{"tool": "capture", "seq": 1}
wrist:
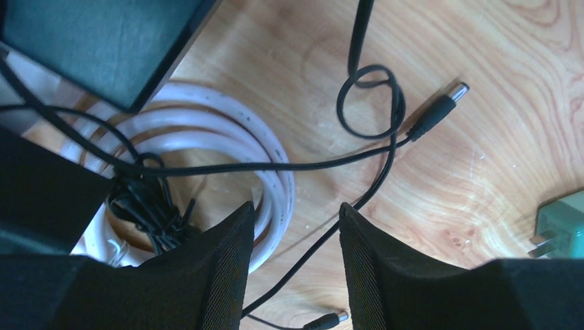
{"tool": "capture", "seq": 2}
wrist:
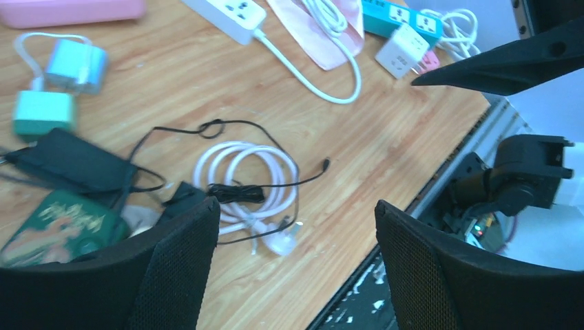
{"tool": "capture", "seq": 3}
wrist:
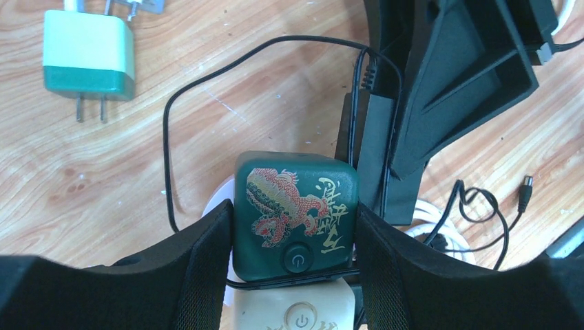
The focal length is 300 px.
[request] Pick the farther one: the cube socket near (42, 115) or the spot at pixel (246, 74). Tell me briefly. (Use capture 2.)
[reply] The spot at pixel (246, 74), by depth.
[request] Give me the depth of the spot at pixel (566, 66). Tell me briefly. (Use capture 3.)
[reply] 276 mm or so.
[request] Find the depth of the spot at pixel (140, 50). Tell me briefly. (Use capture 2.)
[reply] Around 352 mm.
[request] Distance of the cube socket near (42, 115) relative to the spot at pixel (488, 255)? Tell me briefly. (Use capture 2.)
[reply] Best guess: 346 mm.
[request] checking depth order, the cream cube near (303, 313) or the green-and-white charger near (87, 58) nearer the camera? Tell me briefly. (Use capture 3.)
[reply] The cream cube, I think.
